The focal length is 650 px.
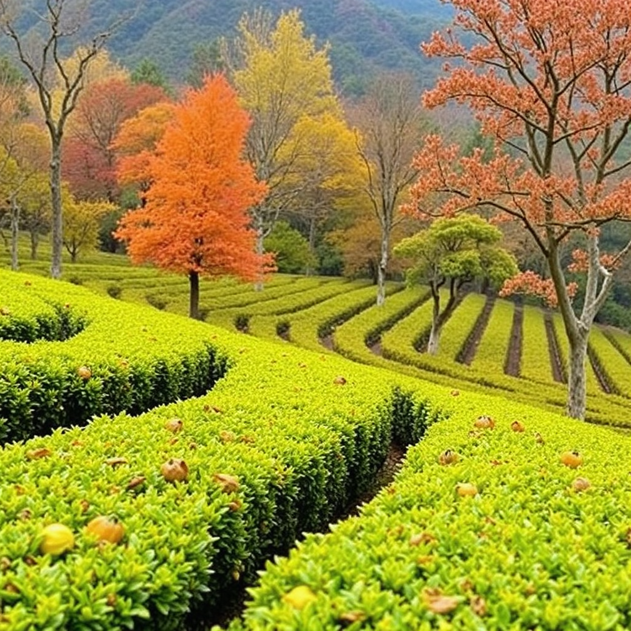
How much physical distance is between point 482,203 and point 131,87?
36475 mm

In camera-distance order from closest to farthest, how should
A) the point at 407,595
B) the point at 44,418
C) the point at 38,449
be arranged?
1. the point at 407,595
2. the point at 38,449
3. the point at 44,418

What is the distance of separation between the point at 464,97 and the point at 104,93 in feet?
112

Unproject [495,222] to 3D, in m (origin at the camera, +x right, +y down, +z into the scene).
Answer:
(4.02, -2.08, 14.49)

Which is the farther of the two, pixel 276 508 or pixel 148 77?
pixel 148 77

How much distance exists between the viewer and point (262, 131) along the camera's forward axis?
101 ft

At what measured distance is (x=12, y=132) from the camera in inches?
1103

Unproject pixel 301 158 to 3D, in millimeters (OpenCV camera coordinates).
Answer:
(-792, -8576, 35500)

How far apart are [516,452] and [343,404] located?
1.95 m

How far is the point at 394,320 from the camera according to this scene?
28.9 meters

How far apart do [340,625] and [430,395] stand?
6766mm

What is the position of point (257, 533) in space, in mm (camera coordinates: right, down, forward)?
(-364, 1375, 4098)

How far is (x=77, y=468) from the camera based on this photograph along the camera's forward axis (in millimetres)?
3580

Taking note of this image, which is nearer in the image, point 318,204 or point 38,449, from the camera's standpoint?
point 38,449

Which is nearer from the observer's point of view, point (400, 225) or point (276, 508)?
point (276, 508)

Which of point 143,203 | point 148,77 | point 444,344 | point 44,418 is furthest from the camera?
point 148,77

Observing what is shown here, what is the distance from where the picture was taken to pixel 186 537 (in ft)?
9.56

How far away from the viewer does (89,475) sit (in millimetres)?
3498

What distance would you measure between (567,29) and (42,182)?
2587 cm

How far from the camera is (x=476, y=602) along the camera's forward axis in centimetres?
237

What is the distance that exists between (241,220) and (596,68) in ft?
36.3

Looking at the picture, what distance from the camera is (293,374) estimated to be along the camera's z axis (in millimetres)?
7785

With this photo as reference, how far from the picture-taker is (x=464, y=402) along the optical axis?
27.3 feet
